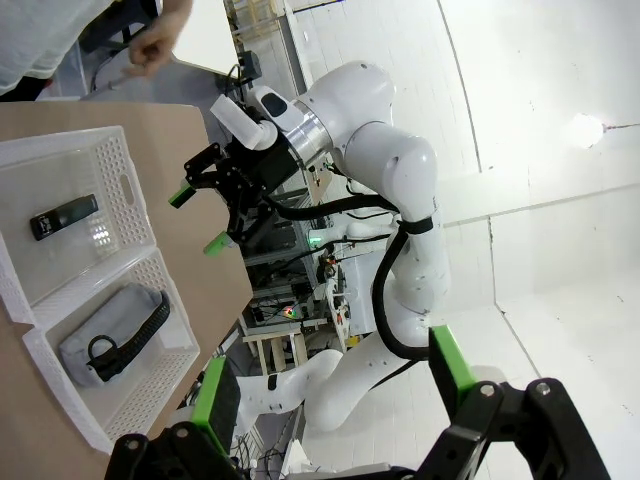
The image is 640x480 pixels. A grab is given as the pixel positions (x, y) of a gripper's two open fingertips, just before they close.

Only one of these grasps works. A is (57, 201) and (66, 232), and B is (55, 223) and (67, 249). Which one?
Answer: A

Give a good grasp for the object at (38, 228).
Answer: [[56, 199], [67, 233]]

